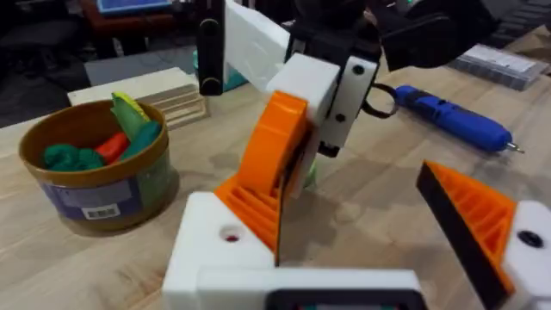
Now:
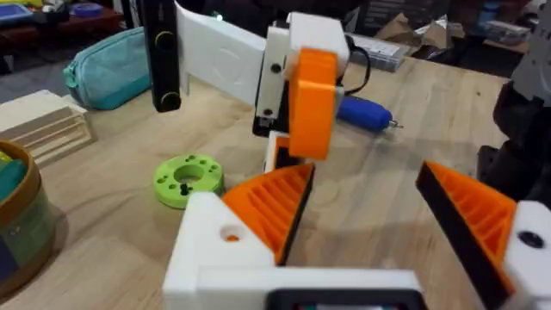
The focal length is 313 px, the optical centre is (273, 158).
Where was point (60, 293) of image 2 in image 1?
[167, 236]
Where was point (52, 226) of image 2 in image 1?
[169, 180]
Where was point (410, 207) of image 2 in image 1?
hidden
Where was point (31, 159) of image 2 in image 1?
[164, 121]
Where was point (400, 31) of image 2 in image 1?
[538, 45]
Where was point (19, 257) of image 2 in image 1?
[144, 199]
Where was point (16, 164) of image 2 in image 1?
[154, 124]
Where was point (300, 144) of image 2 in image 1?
moved
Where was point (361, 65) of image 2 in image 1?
[482, 78]
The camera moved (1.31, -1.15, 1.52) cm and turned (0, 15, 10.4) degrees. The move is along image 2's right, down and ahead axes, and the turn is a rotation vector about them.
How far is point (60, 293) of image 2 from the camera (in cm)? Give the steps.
Match in image 1: (167, 236)
Lens distortion: small
With the camera's turn undone = (167, 236) rotated by (0, -15, -10.4) degrees = (84, 274)
Disparity in x = 84 − 60 = 24 px
Pixels from centre = 84 − 273 = -189 px
Depth = (focal length × move right − pixels from centre × move ahead) / disparity = (313 × 1.31 − (-189) × 1.52) / 24 = (410.03 − (-287.28)) / 24 = 697.31 / 24 = 29.1 cm
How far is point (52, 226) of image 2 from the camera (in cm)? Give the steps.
Match in image 1: (169, 180)
Lens distortion: small
With the camera's turn undone = (169, 180) rotated by (0, -15, -10.4) degrees = (74, 212)
Disparity in x = 74 − 52 = 22 px
Pixels from centre = 74 − 273 = -199 px
Depth = (focal length × move right − pixels from centre × move ahead) / disparity = (313 × 1.31 − (-199) × 1.52) / 22 = (410.03 − (-302.48)) / 22 = 712.51 / 22 = 32.4 cm
